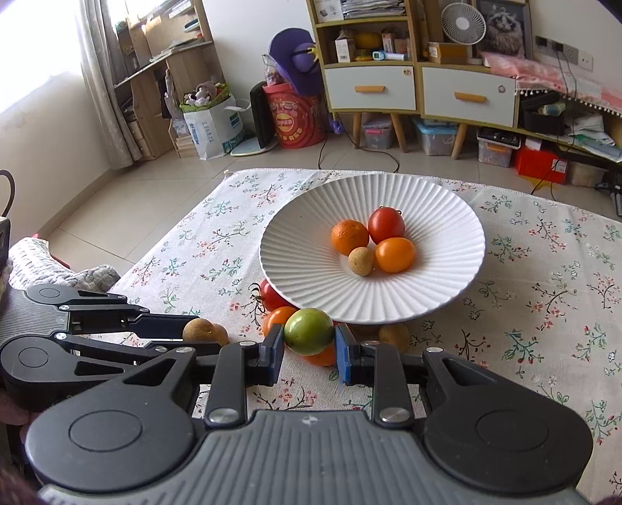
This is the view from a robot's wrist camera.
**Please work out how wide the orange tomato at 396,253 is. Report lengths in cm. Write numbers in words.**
Four centimetres.

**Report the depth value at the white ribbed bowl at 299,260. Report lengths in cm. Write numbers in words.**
Twenty-seven centimetres.

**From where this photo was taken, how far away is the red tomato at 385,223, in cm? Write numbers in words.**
Twenty-seven centimetres.

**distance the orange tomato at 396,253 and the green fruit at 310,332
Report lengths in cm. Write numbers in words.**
Fourteen centimetres.

